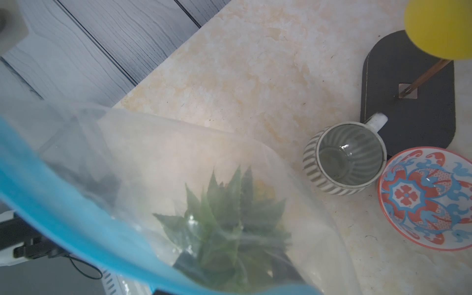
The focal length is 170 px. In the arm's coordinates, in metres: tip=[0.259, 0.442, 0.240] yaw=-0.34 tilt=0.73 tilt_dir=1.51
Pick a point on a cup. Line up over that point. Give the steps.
Cup: pixel (342, 158)
Going straight down, the gripper lands at: (262, 215)
Error right in the image: about 0.133 m
Error up in the image: about 0.088 m
Image right, in the arm's axes = (cos(yaw), sin(yaw)) = (cos(-0.34), sin(-0.34)) = (0.943, -0.333)
Image up, in the arm's axes = (-sin(yaw), cos(yaw)) = (0.333, 0.943)
Move = error right * image right + error up * image up = 0.133 * (0.943, -0.333) + 0.088 * (0.333, 0.943) = (0.155, 0.039) m
New position = tip + move = (0.259, 0.442) + (0.155, 0.039) = (0.414, 0.481) m
Length of the move = sqrt(0.155^2 + 0.039^2) = 0.160 m
Lined up before moving (within 0.02 m)? 0.160 >= 0.02, so no
